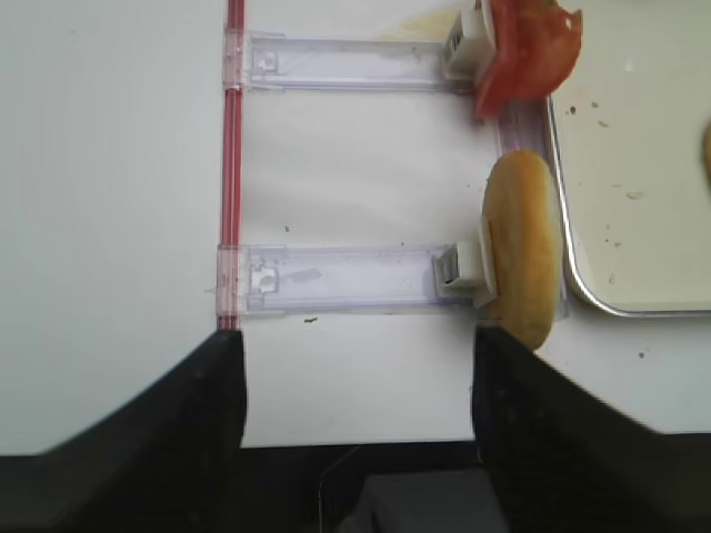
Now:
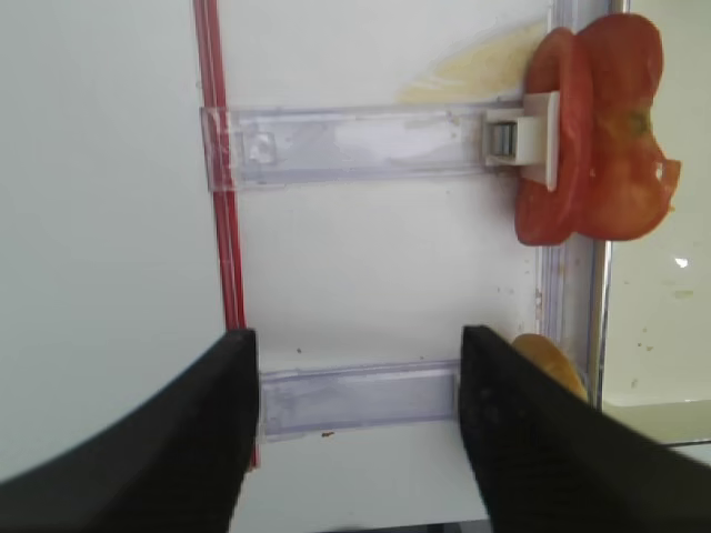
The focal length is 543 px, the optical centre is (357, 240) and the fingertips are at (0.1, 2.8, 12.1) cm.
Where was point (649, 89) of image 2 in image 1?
out of view
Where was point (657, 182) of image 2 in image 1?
[568, 30]
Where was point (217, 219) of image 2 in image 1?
[225, 112]
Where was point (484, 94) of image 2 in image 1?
[440, 39]
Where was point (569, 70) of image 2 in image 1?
out of view
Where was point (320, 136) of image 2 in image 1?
[314, 58]
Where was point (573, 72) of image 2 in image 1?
out of view
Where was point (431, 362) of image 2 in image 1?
[413, 248]
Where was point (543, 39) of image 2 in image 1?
out of view
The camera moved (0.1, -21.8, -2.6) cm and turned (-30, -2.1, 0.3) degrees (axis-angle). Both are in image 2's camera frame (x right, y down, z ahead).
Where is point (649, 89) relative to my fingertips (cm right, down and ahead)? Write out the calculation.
In image 1: out of view, so can't triangulate
Depth by eye ≈ 21.1 cm
Right of the camera ≈ 11.2 cm
Down from the camera ≈ -5.8 cm
From the fingertips = (right, down, depth) − fingertips = (11.2, -5.8, 21.1) − (0.1, 2.8, 12.1) = (11.1, -8.6, 9.0) cm
Between the fingers? no
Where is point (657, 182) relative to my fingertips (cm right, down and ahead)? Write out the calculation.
In image 1: (568, 30)
Lens distortion: small
Corrected for the turn = (568, 30) rotated by (30, 2.1, -0.3) degrees = (701, -448)
Parallax in y = -448 − 182 = -630 px
Pixels from centre = -448 − 240 = -688 px
Depth = (focal length × move down − pixels from centre × move ahead) ÷ parallax = (543 × (-21.8) − (-688) × (-2.6)) ÷ (-630) = (-11837.4 − 1788.8) ÷ (-630) = -13626.2 ÷ (-630) = 21.6 cm
Right of the camera = (x − centre x) × depth ÷ focal length = (657 − 357) × 21.6 ÷ 543 = 11.9 cm
Down from the camera = (y − centre y) × depth ÷ focal length = (182 − 240) × 21.6 ÷ 543 = -2.3 cm
From the fingertips = (right, down, depth) − fingertips = (11.9, -2.3, 21.6) − (0.1, 2.8, 12.1) = (11.8, -5.1, 9.5) cm
Between the fingers? no
